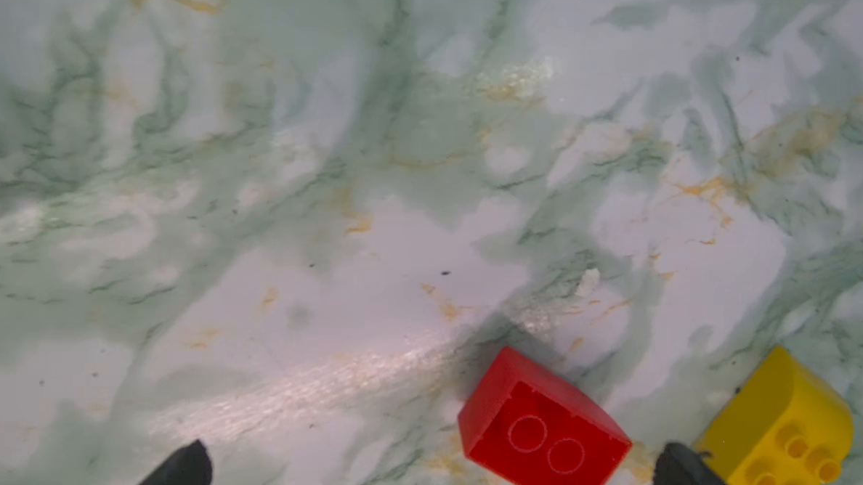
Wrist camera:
If a crop box centered on the red brick at (543,439) were slid until it was centered on the yellow brick at (777,433), would it slide left or right?
Right.
In standard image pixel coordinates, would the check x(the yellow brick at (777,433)) < x(the red brick at (543,439)) pass?
No.
